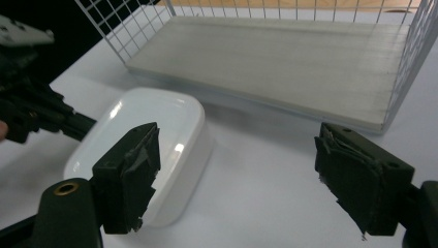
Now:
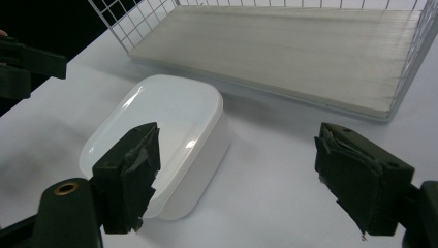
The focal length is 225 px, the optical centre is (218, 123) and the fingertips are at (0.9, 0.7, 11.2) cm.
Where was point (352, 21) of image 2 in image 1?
[345, 34]
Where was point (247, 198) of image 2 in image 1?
[236, 204]
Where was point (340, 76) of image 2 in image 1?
[335, 89]
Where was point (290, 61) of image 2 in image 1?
[286, 73]
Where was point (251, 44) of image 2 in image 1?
[247, 56]
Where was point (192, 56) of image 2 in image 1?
[189, 67]
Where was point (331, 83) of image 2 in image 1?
[326, 95]
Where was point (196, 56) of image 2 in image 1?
[193, 67]
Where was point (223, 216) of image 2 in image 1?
[212, 221]
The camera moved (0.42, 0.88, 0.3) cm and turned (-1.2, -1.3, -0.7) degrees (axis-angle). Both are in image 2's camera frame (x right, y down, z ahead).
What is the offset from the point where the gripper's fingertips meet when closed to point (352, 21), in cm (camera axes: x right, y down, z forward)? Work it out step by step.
Match in image 1: (345, 34)
Lens distortion: small
Without the rotation = (345, 34) rotated by (1.2, 1.3, 0.7) degrees = (354, 29)
Shift in y = 29 - 21 = 8 px, too small to triangulate
Depth ≈ 27.1 cm
Right of the camera ≈ 16.3 cm
Down from the camera ≈ -12.5 cm
Offset = (right, down, depth) - fingertips = (16.3, -12.5, 27.1) - (0.9, 0.7, 11.2) = (15.4, -13.2, 15.9) cm
If I closed now, would that point be between the fingertips? no
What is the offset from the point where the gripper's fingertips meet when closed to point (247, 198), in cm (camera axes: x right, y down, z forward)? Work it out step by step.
Match in image 1: (236, 204)
Lens distortion: small
Without the rotation = (236, 204) rotated by (1.2, 1.3, 0.7) degrees = (240, 199)
Shift in x = 240 - 247 = -7 px, too small to triangulate
Depth ≈ 20.5 cm
Right of the camera = (x - centre x) · depth / focal length = (247 - 218) · 20.5 / 225 = 2.6 cm
Down from the camera = (y - centre y) · depth / focal length = (198 - 123) · 20.5 / 225 = 6.8 cm
Offset = (right, down, depth) - fingertips = (2.6, 6.8, 20.5) - (0.9, 0.7, 11.2) = (1.7, 6.1, 9.3) cm
If I closed now, would that point be between the fingertips? no
